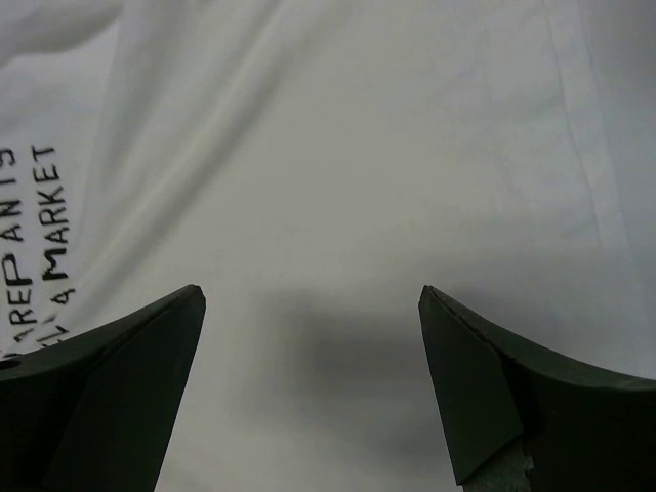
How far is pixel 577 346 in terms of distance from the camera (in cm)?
17.7

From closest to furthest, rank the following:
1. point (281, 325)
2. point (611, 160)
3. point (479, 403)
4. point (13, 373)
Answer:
point (13, 373)
point (479, 403)
point (611, 160)
point (281, 325)

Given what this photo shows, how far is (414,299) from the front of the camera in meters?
0.193

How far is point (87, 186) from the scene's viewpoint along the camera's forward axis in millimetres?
234

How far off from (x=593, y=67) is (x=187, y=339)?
0.640ft

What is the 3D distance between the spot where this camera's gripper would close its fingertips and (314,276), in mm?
55

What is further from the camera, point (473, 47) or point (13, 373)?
point (473, 47)

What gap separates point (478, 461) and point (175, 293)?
0.326 ft

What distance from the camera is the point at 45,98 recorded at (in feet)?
0.779

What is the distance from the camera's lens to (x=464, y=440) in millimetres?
102

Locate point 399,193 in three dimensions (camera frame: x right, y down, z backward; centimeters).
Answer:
(3.4, -2.8, -19.1)

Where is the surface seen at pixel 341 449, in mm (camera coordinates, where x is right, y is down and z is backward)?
(7, 102, -207)

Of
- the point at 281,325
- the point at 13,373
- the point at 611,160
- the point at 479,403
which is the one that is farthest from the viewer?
the point at 281,325

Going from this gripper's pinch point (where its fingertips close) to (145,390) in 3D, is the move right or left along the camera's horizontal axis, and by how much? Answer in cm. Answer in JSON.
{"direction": "left", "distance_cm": 4.1}

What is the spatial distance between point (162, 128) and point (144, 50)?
4.4cm

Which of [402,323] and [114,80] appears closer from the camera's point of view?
[402,323]

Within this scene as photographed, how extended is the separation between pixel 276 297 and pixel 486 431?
13.7 centimetres

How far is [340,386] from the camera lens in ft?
0.671

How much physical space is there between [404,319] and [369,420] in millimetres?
56

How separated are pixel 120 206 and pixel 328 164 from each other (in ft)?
0.409

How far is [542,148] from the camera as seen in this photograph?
175mm

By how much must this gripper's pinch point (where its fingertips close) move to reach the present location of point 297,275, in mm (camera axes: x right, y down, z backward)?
(-9, -5, -57)

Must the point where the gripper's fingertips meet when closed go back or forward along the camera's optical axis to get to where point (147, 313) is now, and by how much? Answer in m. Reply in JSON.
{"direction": "back", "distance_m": 0.039}

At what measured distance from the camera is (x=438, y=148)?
0.185 metres

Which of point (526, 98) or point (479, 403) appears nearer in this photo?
point (479, 403)

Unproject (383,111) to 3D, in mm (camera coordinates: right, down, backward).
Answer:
(26, -67, -190)

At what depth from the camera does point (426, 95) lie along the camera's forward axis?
18.5cm
